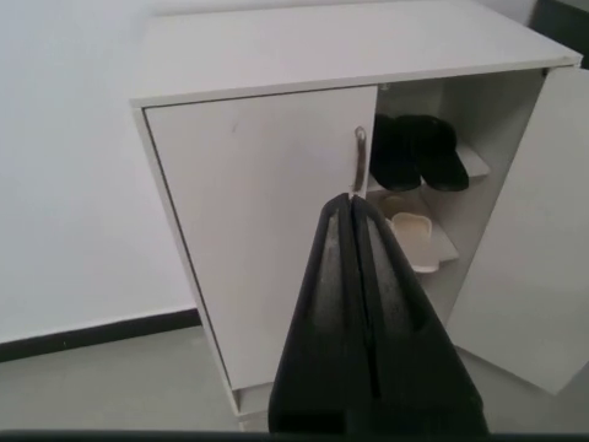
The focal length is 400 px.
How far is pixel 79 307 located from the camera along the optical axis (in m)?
1.06

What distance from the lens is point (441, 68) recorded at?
1.552ft

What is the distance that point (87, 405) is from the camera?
104.6 cm

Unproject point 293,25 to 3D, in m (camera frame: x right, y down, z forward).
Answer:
(0.000, -0.287, 0.593)

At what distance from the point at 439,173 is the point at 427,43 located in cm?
23.4

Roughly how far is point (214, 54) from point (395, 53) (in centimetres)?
22.8

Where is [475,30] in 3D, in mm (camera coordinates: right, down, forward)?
(266, -280, 578)

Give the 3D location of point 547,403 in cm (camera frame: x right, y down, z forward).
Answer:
(67.7, 48.7, 102.7)

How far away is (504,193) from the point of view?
0.66m

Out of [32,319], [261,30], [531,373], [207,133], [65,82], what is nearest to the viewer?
[207,133]

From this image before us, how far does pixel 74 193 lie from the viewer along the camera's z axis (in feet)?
2.75

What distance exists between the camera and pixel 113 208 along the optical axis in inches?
34.62

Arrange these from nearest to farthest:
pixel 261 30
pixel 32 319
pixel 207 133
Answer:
pixel 207 133 < pixel 261 30 < pixel 32 319

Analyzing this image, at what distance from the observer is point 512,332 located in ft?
2.73

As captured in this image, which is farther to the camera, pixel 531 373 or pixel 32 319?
pixel 32 319

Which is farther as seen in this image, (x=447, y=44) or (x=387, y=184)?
(x=387, y=184)

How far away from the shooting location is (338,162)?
1.749 feet

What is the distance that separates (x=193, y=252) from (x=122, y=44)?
1.232ft

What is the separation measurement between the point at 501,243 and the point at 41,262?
0.98m

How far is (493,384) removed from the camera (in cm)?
106.0

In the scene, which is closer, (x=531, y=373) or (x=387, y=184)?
(x=387, y=184)

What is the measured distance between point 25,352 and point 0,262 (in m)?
0.34

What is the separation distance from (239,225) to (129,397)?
75.2 cm
